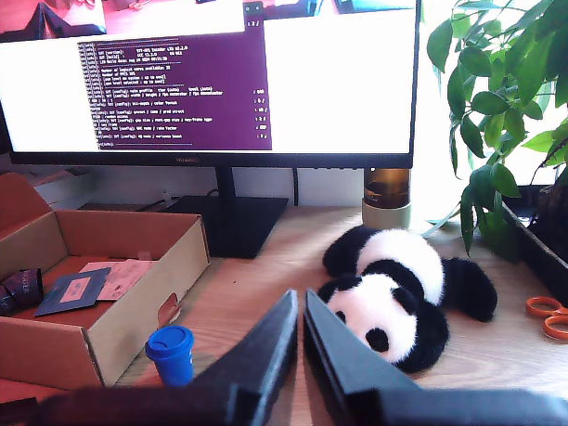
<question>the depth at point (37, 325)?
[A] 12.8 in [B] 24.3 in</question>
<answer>A</answer>
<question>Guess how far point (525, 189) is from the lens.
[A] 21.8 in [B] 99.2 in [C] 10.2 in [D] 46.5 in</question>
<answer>A</answer>
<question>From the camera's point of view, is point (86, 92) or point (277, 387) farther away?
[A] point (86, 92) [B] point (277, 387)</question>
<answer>A</answer>
